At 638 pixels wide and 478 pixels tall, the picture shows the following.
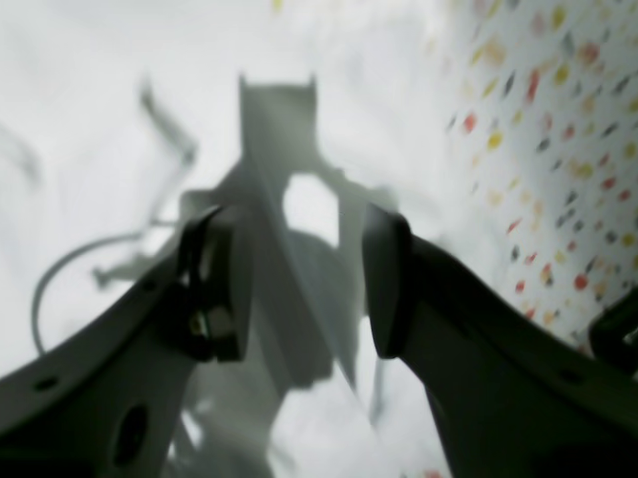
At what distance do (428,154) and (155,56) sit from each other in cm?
17.5

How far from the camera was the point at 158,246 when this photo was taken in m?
0.198

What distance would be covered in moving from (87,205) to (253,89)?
109 mm

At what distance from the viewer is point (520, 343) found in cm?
6.2

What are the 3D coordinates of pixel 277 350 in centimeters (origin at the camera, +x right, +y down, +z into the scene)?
(-2.7, 7.2, 23.3)

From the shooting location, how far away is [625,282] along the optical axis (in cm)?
33.4

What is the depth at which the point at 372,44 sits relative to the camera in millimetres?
224

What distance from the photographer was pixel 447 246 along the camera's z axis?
0.265 metres

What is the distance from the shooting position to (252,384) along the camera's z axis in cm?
23.1

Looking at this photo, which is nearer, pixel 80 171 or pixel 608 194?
pixel 80 171

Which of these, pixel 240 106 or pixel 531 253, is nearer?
pixel 240 106

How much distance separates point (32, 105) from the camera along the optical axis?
0.563 feet

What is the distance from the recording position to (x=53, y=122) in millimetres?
175

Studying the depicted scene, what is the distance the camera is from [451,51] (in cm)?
24.3

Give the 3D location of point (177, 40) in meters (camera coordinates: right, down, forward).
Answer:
(-0.074, -0.104, 0.187)

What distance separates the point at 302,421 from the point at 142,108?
216mm

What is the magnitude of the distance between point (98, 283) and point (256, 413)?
0.414ft

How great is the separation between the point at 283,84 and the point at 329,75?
0.030 m

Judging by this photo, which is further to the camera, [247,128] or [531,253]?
[531,253]

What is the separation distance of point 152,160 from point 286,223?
0.082 metres

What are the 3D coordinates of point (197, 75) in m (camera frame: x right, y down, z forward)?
(-0.066, -0.088, 0.192)
